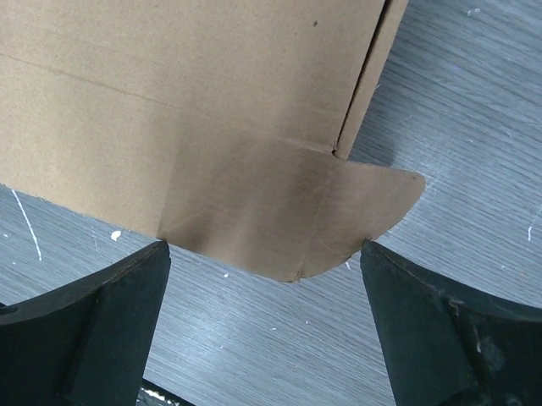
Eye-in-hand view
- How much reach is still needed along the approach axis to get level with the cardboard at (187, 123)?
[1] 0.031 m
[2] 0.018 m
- [2] 0.018 m
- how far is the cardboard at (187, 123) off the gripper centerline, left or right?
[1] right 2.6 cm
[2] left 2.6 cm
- [2] left 2.6 cm
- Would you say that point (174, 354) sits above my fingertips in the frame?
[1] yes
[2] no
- [2] no
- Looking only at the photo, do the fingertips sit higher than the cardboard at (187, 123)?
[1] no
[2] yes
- [1] no
